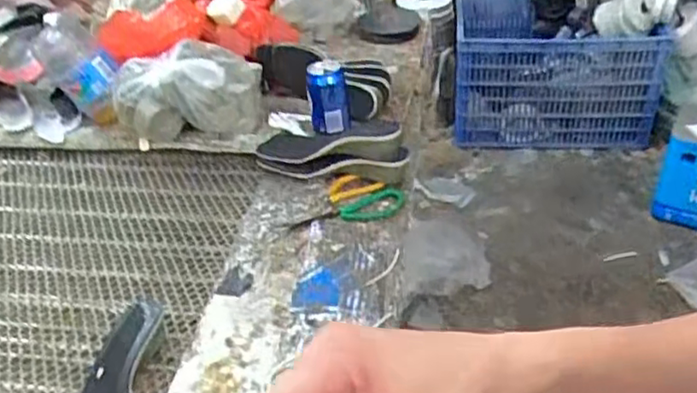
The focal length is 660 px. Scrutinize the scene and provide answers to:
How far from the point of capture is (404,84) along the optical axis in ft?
4.171

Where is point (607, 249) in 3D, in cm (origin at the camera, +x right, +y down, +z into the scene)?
(76.7, 15.5, 194.4)

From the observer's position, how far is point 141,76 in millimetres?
1034

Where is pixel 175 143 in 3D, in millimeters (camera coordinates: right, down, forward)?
(-293, -89, 1115)

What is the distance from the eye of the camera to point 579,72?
6.869 ft

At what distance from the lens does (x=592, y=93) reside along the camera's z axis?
7.074ft

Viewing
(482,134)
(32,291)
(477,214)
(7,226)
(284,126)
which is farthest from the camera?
(482,134)

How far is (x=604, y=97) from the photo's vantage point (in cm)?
215.7

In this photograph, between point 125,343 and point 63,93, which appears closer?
point 125,343

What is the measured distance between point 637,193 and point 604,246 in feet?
0.837

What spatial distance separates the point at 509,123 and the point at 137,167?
4.935 ft

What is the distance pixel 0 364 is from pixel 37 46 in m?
0.598

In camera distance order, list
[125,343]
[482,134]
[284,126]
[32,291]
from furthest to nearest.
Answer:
[482,134], [284,126], [32,291], [125,343]

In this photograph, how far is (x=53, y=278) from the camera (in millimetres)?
917

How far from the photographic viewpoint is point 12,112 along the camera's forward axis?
1.209 metres

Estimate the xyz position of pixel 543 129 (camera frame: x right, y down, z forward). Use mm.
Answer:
(673, -231, 2268)

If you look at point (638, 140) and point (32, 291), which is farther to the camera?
point (638, 140)

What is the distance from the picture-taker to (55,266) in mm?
936

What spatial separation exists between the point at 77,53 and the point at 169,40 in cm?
15.4

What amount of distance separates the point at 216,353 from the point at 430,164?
1.785 m

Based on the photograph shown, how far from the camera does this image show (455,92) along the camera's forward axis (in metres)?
2.166

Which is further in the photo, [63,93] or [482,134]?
[482,134]

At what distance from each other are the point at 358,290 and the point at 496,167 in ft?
5.400
